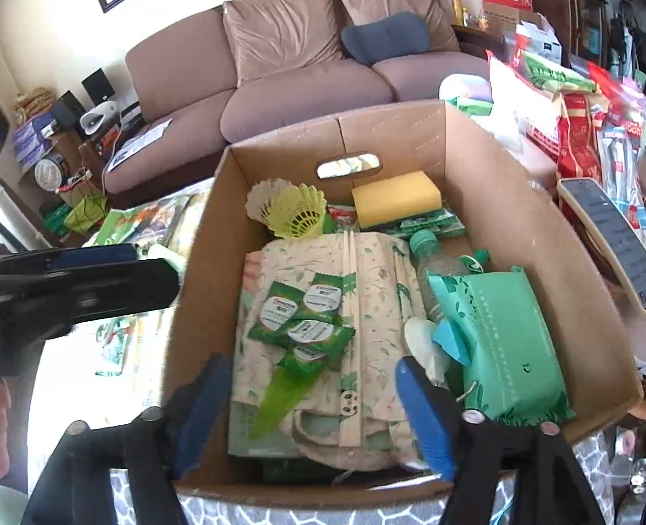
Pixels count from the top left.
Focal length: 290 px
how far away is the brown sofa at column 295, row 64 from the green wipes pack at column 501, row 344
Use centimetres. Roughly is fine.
It comes to 140 centimetres.
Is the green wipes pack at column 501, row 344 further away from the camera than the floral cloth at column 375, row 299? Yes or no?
no
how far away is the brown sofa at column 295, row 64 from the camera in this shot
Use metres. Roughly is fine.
That's 1.12 metres.
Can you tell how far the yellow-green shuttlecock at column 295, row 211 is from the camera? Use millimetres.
I'd estimate 318 millimetres.
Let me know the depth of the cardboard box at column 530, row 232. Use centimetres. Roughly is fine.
That's 19 centimetres.
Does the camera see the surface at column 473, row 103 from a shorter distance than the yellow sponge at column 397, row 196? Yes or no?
no
